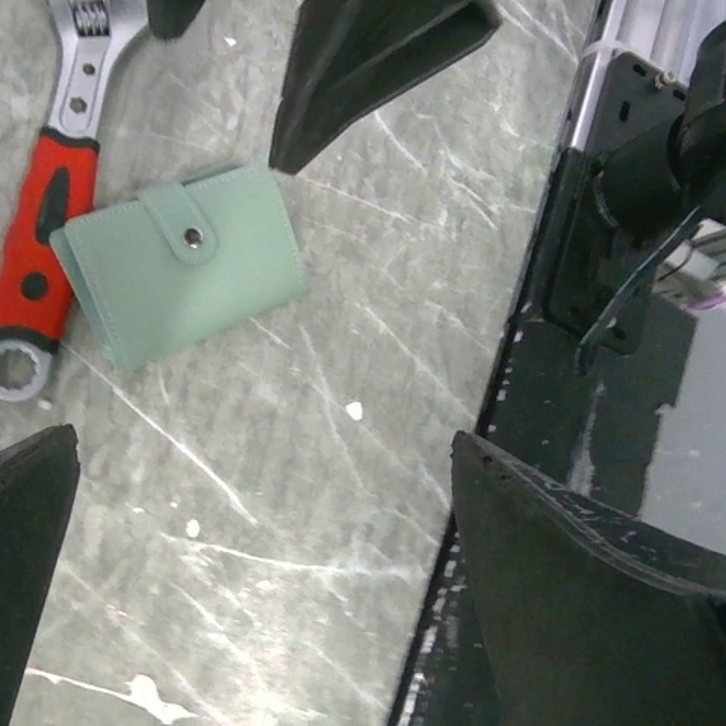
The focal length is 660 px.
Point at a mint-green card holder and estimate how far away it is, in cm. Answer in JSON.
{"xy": [180, 260], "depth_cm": 30.6}
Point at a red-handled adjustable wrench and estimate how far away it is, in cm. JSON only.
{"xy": [56, 204], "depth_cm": 31.3}
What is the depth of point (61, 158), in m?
0.317
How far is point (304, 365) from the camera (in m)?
0.355
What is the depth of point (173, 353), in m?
0.336
